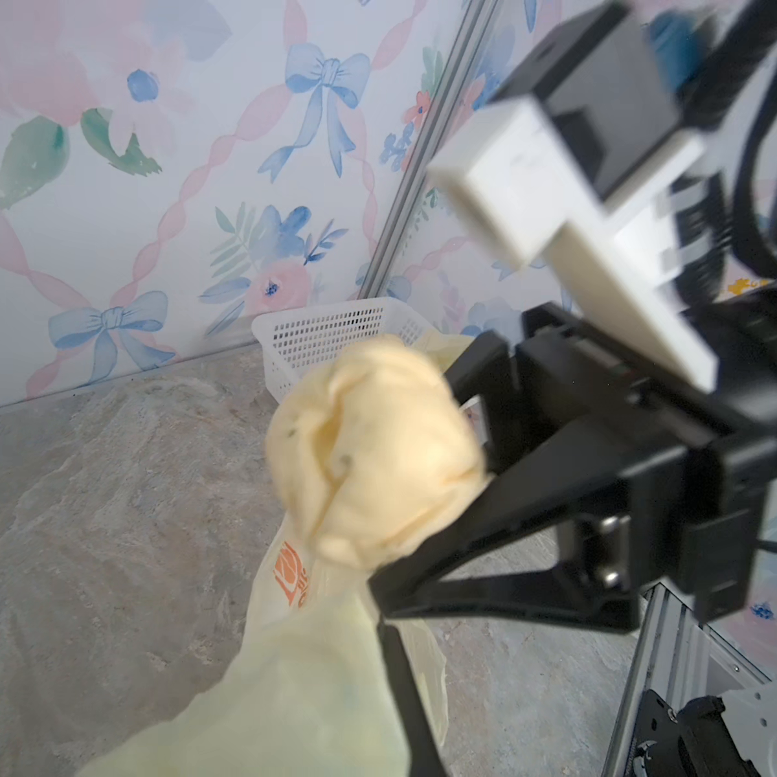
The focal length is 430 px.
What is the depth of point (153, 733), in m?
0.072
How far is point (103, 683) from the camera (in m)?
0.365
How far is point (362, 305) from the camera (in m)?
0.767
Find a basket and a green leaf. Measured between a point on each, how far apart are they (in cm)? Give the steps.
Basket: pixel (302, 335), depth ≈ 69.1 cm
Green leaf: pixel (38, 149), depth ≈ 40.5 cm
Gap across the image ≈ 23.4 cm
Depth gap = 69.1 - 40.5 = 28.6 cm
Total distance = √(gap across the image² + depth gap²) = √(23.4² + 28.6²) = 37.0 cm
